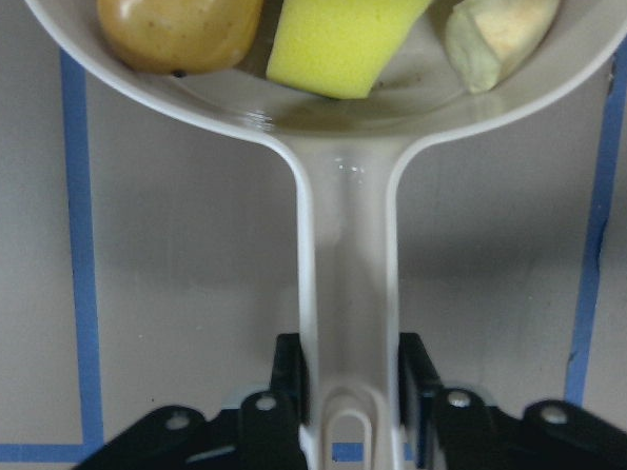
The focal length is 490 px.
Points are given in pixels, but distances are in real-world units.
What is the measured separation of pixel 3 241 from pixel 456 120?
0.643ft

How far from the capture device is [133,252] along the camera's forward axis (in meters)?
0.22

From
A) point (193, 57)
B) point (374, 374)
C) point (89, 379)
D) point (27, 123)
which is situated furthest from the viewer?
point (89, 379)

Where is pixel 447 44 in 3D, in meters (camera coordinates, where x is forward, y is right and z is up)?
(0.204, 0.055, 0.079)

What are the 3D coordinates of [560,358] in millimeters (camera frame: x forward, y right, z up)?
(243, 122, -62)

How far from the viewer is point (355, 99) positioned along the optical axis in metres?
0.21

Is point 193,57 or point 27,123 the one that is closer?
point 193,57

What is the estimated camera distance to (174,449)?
0.10m

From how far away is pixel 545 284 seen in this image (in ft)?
0.77

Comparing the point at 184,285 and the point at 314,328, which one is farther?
the point at 184,285

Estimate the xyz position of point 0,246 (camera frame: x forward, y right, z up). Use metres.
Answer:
(0.216, -0.138, -0.005)

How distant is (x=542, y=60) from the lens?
0.18 metres

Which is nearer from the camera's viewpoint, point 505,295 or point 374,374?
point 374,374

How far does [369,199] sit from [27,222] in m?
0.16

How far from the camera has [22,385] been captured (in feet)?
0.75

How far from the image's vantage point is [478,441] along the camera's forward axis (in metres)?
0.09

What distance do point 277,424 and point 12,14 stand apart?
200 mm

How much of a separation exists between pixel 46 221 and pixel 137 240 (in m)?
0.04

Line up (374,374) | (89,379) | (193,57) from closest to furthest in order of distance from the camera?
(374,374)
(193,57)
(89,379)

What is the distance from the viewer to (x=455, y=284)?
23.3 centimetres

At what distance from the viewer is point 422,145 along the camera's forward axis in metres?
0.15

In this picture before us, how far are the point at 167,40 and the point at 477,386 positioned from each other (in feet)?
0.68

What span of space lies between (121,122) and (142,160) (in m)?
0.02
